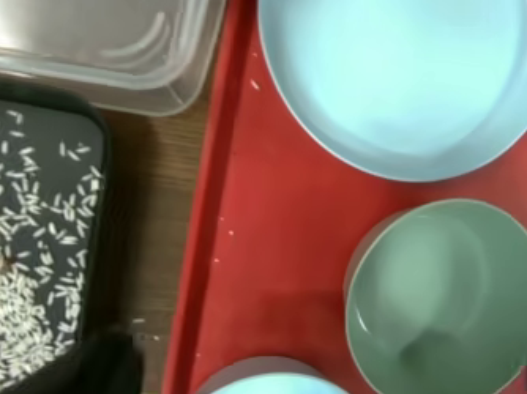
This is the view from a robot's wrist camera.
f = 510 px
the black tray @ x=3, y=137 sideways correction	left 17cm
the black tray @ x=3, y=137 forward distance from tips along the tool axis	17cm
